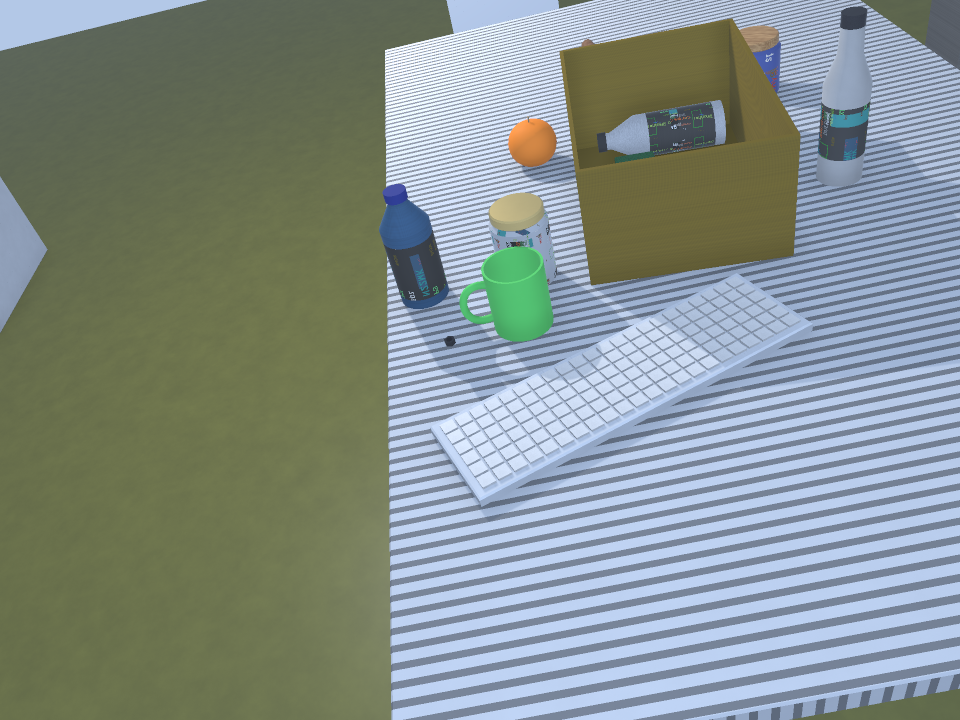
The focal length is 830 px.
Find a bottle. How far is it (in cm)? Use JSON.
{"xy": [845, 105], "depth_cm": 107.6}
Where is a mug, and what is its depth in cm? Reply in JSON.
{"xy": [515, 300], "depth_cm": 99.8}
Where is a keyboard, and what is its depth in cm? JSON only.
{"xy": [614, 385], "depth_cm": 92.7}
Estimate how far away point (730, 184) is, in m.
0.995
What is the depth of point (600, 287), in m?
1.092
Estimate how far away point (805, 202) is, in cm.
114.2
